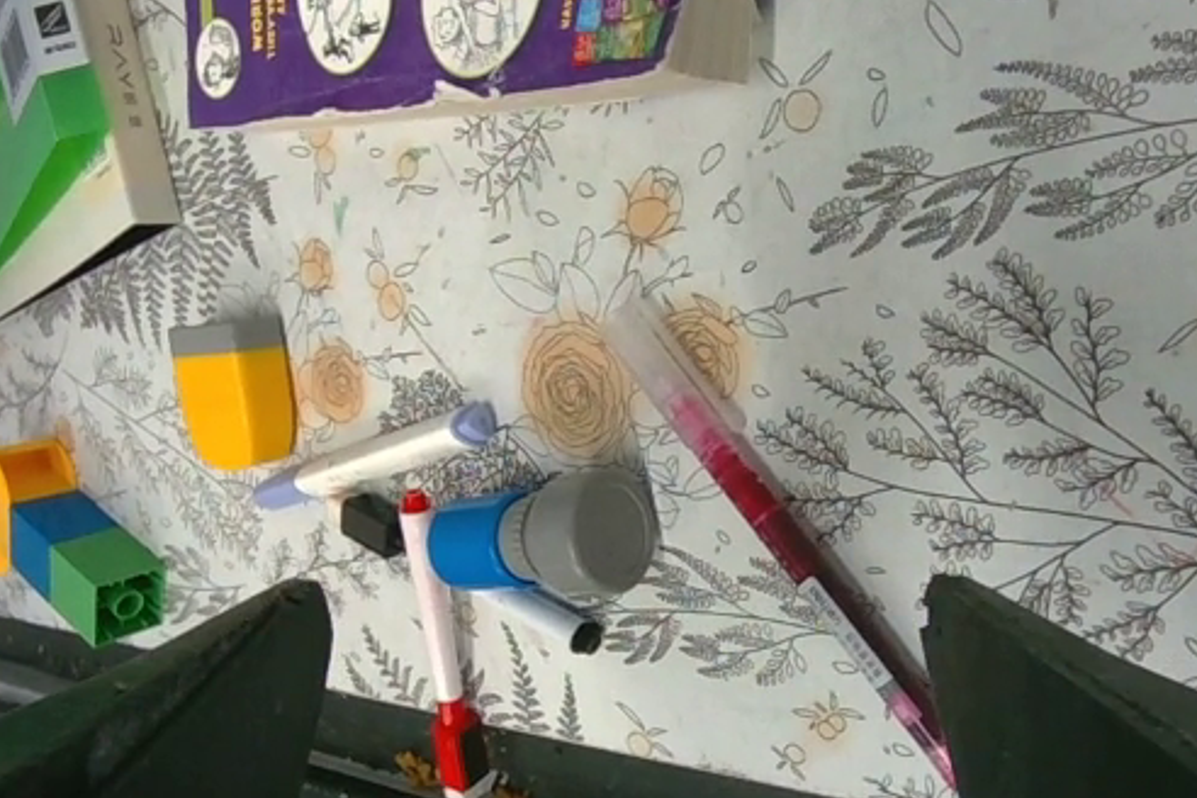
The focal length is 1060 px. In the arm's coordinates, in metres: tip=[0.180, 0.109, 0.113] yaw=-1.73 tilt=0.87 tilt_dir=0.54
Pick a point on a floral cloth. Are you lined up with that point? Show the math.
Floral cloth: at (1139, 246)
Going straight down, the gripper lands at: (932, 455)
Error right in the image: about 0.039 m
Error up in the image: about 0.047 m
Image right, in the arm's axes = (cos(yaw), sin(yaw)) = (cos(-1.73), sin(-1.73)) = (-0.159, -0.987)
Image up, in the arm's axes = (-sin(yaw), cos(yaw)) = (0.987, -0.159)
Move = error right * image right + error up * image up = 0.039 * (-0.159, -0.987) + 0.047 * (0.987, -0.159) = (0.040, -0.046) m
New position = tip + move = (0.180, 0.109) + (0.040, -0.046) = (0.220, 0.063) m
Length of the move = sqrt(0.040^2 + (-0.046)^2) = 0.061 m
Lined up (within 0.02 m)? 0.061 >= 0.02, so no
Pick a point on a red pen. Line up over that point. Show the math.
Red pen: at (694, 409)
Going straight down, the gripper lands at: (932, 455)
Error right in the image: about -0.058 m
Error up in the image: about 0.005 m
Image right, in the arm's axes = (cos(yaw), sin(yaw)) = (cos(-1.73), sin(-1.73)) = (-0.159, -0.987)
Image up, in the arm's axes = (-sin(yaw), cos(yaw)) = (0.987, -0.159)
Move = error right * image right + error up * image up = -0.058 * (-0.159, -0.987) + 0.005 * (0.987, -0.159) = (0.014, 0.056) m
New position = tip + move = (0.180, 0.109) + (0.014, 0.056) = (0.194, 0.165) m
Length of the move = sqrt(0.014^2 + 0.056^2) = 0.058 m
Lined up before the move (within 0.02 m)? 0.058 >= 0.02, so no
